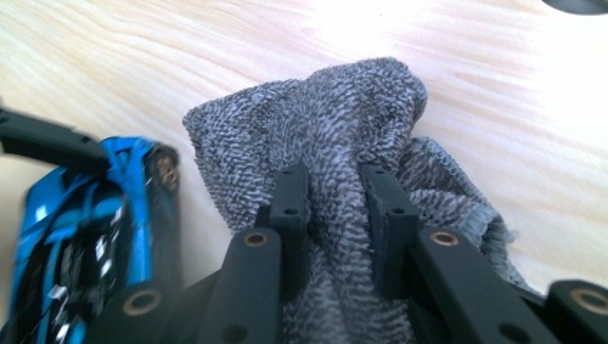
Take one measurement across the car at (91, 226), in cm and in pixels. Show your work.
Actual size ≈ 6.9 cm
Edges: (22, 226), (178, 226)
Size in pixels = 178 - 22 = 156 px
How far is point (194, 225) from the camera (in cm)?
15.3
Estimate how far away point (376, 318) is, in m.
0.075
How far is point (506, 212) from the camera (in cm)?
13.0
